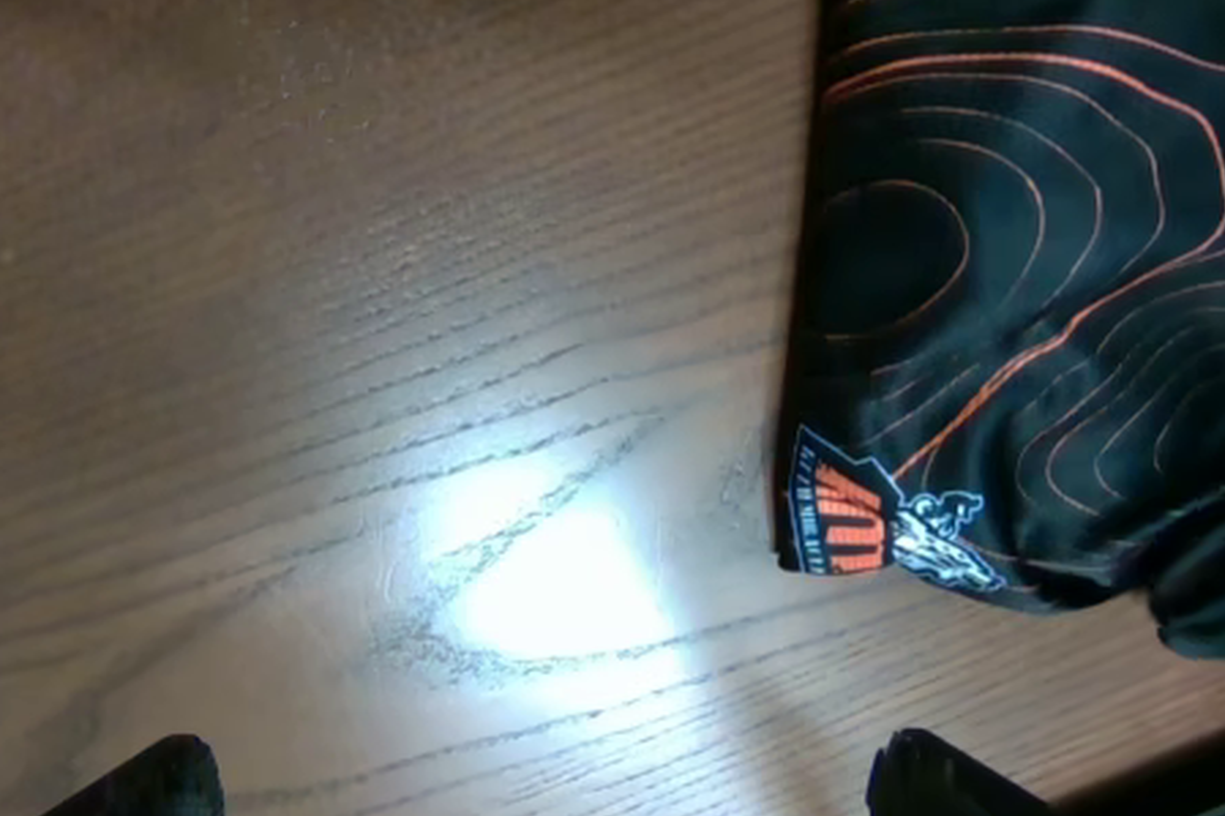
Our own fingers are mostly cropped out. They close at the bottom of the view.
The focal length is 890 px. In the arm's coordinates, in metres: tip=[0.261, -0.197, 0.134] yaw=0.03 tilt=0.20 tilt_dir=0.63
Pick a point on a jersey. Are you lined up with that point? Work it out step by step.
Jersey: pixel (1089, 274)
Where the gripper would land: (455, 408)
Offset right in the image ≈ 0.168 m
Offset up in the image ≈ 0.034 m
Image right, in the arm's axes = (cos(yaw), sin(yaw)) = (cos(0.03), sin(0.03)) = (1.000, 0.030)
Image up, in the arm's axes = (-sin(yaw), cos(yaw)) = (-0.030, 1.000)
Move = offset right × image right + offset up × image up = 0.168 × (1.000, 0.030) + 0.034 × (-0.030, 1.000) = (0.167, 0.039) m
Target = tip + move = (0.261, -0.197) + (0.167, 0.039) = (0.428, -0.158) m
Distance to move = √(0.167² + 0.039²) = 0.171 m
Lined up (within 0.02 m)? 0.171 ≥ 0.02, so no
